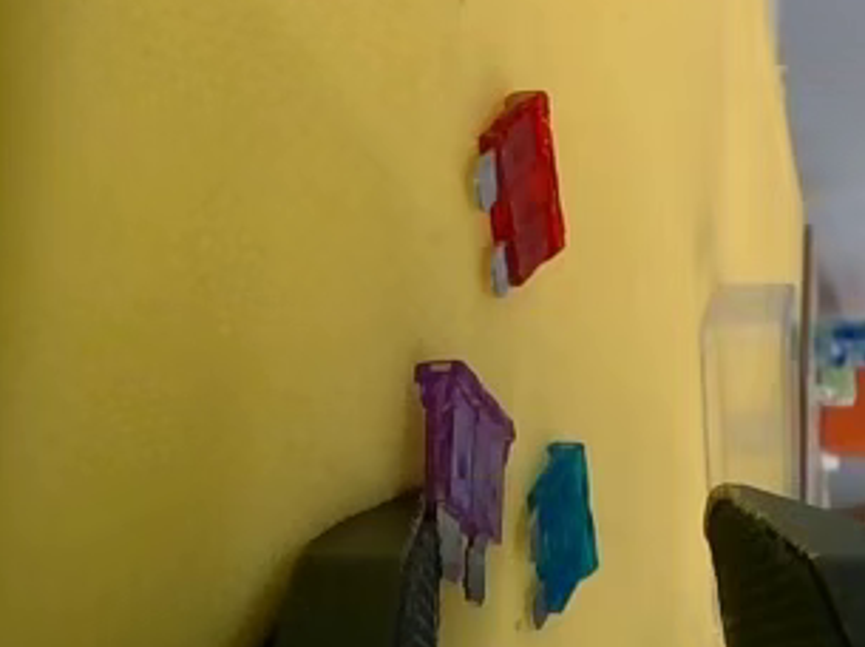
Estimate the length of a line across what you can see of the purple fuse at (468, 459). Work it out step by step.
Actual size: about 2.5 cm
Opposite edges: (461, 361), (479, 599)
Apparent size = sqrt((479 - 461)^2 + (599 - 361)^2) = 239 px
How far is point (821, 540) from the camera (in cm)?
8.0
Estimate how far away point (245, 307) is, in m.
0.078
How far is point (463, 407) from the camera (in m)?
0.106
